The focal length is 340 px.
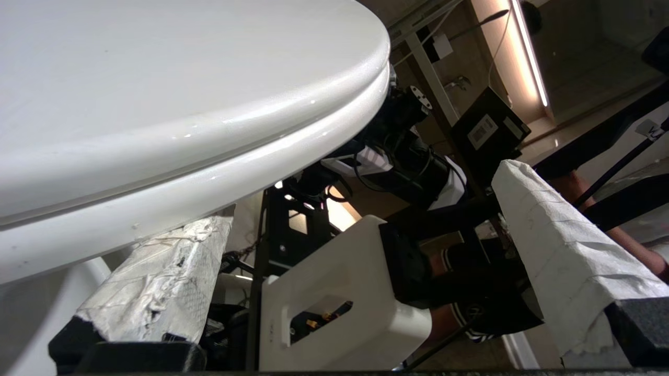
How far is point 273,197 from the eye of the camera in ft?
2.093

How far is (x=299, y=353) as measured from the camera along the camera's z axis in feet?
1.303

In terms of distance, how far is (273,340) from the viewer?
45.1 centimetres

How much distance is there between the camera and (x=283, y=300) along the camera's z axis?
47.9 cm

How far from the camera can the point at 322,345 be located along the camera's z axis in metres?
0.369

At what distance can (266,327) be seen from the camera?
0.476 m

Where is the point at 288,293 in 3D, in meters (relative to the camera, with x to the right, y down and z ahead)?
(-0.060, 0.142, 0.480)

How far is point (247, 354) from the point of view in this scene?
47.5 centimetres

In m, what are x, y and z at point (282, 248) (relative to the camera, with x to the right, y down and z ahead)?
(-0.083, 0.096, 0.576)

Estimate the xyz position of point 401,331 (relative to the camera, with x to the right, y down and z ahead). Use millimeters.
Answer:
(64, 131, 319)

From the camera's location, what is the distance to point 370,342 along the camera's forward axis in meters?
0.329

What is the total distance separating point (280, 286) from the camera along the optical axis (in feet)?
1.639
